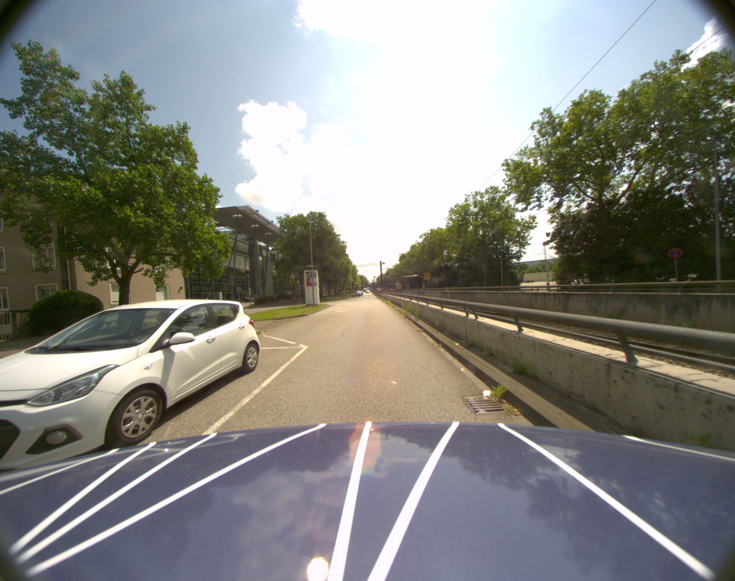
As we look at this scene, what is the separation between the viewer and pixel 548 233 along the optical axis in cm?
2826

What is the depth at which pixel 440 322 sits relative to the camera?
8.24 metres

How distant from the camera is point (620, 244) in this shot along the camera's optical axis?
2098 centimetres

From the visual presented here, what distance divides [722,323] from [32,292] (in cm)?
3739

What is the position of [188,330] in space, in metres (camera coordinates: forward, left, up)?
(4.22, 2.96, -0.61)

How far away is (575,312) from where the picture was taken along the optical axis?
13.0 metres

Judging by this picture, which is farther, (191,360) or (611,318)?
(611,318)

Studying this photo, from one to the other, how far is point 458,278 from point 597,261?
45.5m

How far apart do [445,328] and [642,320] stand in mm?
8374

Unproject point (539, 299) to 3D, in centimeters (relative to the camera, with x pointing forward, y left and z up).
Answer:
(1566, -1035, -35)

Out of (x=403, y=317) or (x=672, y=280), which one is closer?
(x=403, y=317)

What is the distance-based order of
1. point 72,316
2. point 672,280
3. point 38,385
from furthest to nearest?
point 672,280 > point 72,316 > point 38,385

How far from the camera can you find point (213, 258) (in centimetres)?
1866

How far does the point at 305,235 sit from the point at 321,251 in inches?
185

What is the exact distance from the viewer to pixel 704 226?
16.0 metres

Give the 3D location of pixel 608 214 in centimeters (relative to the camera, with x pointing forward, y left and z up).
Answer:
(2260, -2103, 690)

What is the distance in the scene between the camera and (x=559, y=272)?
2860 cm

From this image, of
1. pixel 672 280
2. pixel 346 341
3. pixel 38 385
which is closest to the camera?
pixel 38 385

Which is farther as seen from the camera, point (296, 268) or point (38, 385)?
point (296, 268)

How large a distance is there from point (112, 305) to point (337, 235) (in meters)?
35.7

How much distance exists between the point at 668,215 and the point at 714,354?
17.2 metres

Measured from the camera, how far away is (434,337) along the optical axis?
25.9ft

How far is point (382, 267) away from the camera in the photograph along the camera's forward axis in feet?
159
